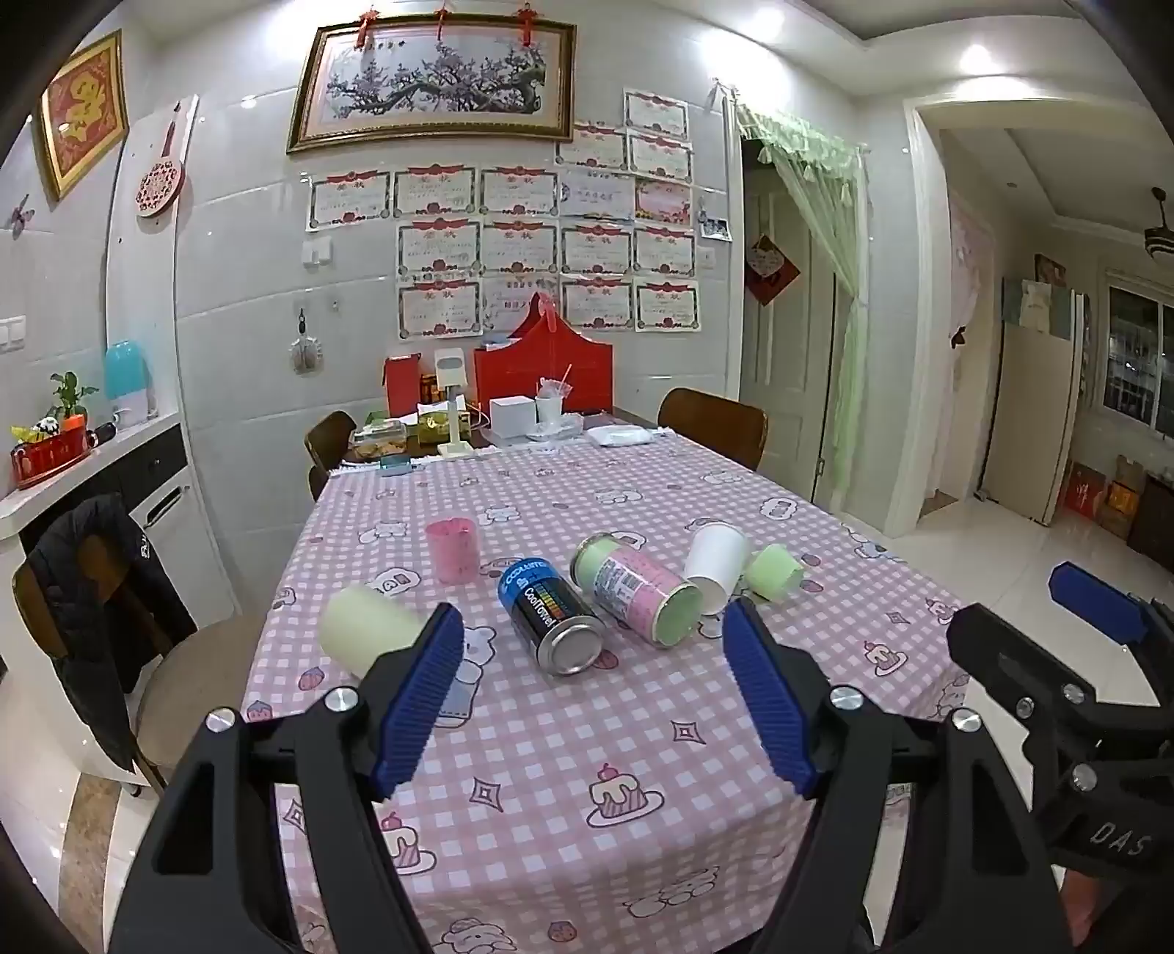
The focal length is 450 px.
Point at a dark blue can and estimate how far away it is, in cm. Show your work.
Pixel: (552, 615)
Endpoints: (520, 634), (581, 597)
Size in pixels = √((581 - 520)² + (634 - 597)²) = 71 px
Physical size ≈ 6.2 cm
Distance = focal length × physical size / size in pixels = 450 × 6.2 / 71 = 39.3 cm
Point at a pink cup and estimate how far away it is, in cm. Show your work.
Pixel: (453, 549)
Endpoints: (448, 518), (462, 584)
Size in pixels = √((462 - 448)² + (584 - 518)²) = 67 px
Physical size ≈ 7.9 cm
Distance = focal length × physical size / size in pixels = 450 × 7.9 / 67 = 53.1 cm
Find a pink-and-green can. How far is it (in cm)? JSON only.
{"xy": [635, 589], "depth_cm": 40.3}
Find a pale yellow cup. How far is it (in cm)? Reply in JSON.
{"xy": [371, 630], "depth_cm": 32.1}
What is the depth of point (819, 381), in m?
2.237
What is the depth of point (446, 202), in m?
1.174
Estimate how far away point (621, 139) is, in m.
1.272
